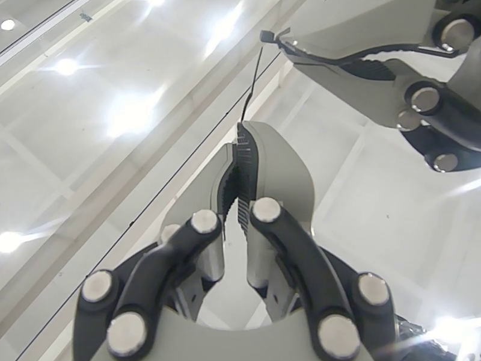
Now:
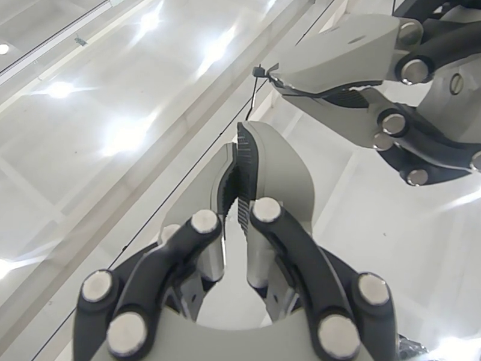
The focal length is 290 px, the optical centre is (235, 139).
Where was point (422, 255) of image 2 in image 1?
[425, 238]
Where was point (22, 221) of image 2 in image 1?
[31, 197]
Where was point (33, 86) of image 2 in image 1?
[39, 62]
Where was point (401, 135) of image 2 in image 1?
[432, 113]
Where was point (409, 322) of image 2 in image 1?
[407, 301]
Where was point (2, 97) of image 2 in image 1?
[9, 74]
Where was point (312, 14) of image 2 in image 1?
out of view
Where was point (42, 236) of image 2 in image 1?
[51, 212]
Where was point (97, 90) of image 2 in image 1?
[103, 68]
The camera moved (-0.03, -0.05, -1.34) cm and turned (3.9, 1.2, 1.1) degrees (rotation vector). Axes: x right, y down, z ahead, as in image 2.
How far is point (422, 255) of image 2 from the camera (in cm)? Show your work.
Match in image 1: (425, 238)
Lens distortion: small
Without the rotation = (425, 238) rotated by (-3.9, -1.2, -1.1) degrees = (423, 255)
Shift in x = 423 − 422 = 1 px, too small to triangulate
Depth by eye ≈ 321.4 cm
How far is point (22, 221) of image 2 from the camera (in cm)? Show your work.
Match in image 1: (31, 197)
Lens distortion: too large to triangulate
Depth by eye ≈ 340.8 cm
